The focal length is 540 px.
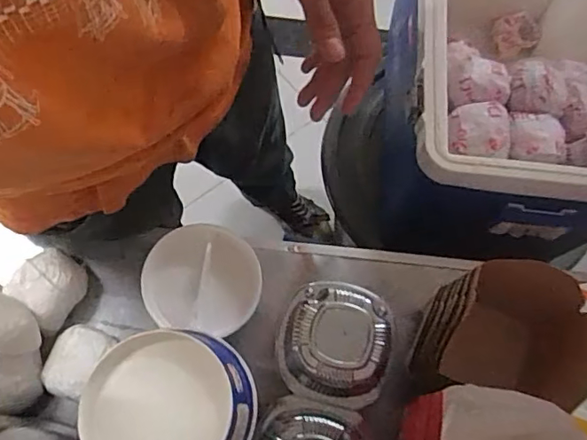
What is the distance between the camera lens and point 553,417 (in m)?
0.39

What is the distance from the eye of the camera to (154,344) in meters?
0.39

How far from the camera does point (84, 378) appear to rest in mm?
553

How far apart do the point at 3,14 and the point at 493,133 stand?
1.680 feet

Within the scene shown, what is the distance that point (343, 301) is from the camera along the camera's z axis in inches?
22.58

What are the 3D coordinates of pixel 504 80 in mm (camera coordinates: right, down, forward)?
(260, -172, 659)

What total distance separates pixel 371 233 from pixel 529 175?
324 millimetres

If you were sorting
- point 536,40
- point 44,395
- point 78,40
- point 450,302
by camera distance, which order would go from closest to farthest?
point 78,40 < point 450,302 < point 44,395 < point 536,40

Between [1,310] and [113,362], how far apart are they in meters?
0.25

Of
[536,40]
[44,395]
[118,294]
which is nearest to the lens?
[44,395]

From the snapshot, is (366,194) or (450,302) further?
(366,194)

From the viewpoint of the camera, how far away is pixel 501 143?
61.4cm

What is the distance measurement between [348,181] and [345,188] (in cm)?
1.6

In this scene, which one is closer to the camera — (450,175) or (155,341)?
(155,341)

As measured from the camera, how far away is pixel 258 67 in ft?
2.23

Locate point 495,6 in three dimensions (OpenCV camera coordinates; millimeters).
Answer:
(386, -408, 1025)

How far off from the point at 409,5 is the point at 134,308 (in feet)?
1.86

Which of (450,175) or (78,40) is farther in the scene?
(450,175)

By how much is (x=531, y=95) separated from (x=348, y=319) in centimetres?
35.4

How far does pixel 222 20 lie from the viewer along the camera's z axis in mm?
475

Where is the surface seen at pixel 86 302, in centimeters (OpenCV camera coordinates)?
(-24.0, 9.5, 62.0)

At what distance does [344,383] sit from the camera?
0.54 metres

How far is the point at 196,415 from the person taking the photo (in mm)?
371
